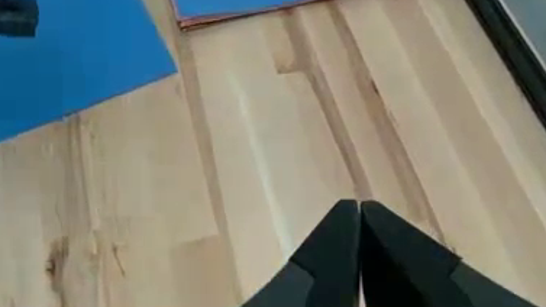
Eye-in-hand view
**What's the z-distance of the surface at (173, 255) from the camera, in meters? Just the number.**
0.376

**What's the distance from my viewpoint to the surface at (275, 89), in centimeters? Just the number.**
44.9

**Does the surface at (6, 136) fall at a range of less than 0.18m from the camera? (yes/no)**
no

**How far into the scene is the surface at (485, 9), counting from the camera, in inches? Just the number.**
19.1

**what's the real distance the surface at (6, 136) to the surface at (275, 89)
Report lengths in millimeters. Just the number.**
238

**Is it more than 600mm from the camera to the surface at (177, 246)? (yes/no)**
no

